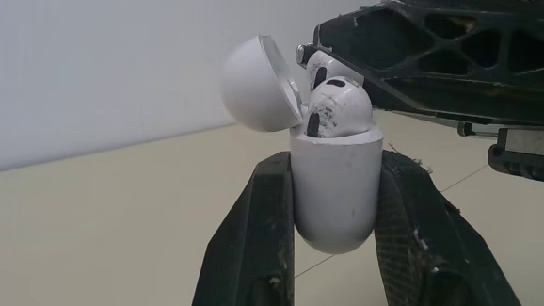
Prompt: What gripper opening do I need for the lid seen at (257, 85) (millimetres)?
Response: That'd be about 16 millimetres.

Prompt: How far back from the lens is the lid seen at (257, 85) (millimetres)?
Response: Maybe 76 millimetres.

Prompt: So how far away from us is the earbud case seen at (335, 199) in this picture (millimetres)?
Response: Estimated at 77 millimetres.

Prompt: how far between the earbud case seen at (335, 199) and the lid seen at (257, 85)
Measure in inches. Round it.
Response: My estimate is 1 inch.

